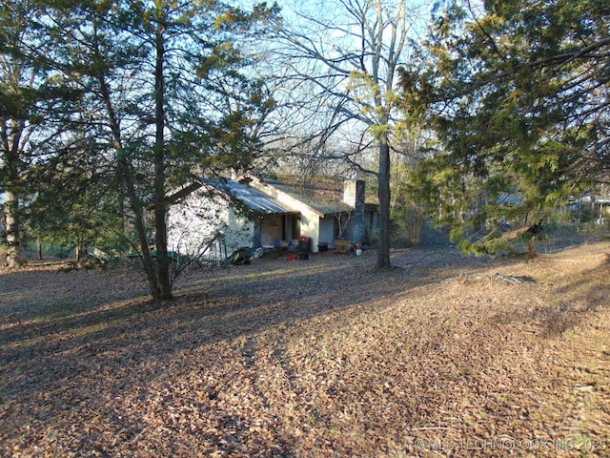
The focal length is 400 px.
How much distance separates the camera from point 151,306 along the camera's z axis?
29.1ft

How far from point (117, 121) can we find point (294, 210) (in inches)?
588

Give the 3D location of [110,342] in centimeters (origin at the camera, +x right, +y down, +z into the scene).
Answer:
(-322, 187, 668)

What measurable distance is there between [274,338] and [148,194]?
3.33 meters

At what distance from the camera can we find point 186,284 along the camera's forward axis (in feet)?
40.8

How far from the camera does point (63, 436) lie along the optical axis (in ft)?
11.9

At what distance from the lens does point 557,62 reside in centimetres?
540

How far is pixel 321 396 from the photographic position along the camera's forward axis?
4.35 meters

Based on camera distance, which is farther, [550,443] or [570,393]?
[570,393]

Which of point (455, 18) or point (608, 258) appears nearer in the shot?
point (455, 18)

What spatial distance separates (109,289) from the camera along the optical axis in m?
12.0

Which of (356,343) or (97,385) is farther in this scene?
(356,343)

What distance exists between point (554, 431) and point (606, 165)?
353 centimetres

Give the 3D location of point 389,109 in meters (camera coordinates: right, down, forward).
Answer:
(1.44, -2.04, 6.89)

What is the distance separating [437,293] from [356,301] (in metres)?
2.14

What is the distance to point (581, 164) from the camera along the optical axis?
5098 mm

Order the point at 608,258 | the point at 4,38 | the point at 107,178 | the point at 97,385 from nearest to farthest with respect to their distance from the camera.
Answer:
the point at 97,385, the point at 4,38, the point at 107,178, the point at 608,258

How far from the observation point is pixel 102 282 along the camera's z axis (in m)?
13.4

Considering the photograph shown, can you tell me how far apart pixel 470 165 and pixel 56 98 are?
6525mm

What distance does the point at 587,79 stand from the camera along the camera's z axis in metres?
5.20

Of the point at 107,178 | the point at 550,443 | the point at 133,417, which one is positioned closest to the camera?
the point at 550,443

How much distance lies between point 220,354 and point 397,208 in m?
21.4

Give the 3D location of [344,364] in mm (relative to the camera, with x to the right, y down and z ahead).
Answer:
(515, 1756, 5254)
